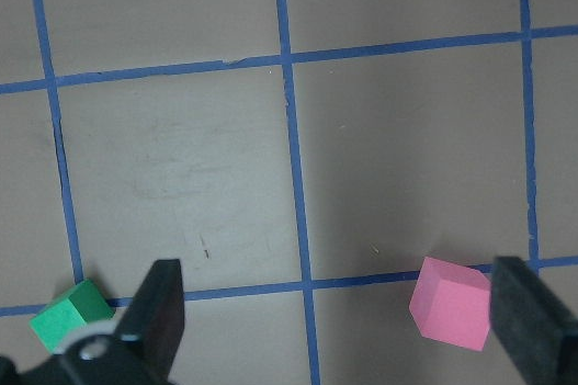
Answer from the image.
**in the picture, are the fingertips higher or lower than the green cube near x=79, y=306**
higher

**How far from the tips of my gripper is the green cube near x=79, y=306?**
about 42.4 centimetres

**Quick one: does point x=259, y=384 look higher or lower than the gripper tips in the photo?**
lower

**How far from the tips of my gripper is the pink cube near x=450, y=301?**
about 35.0 centimetres

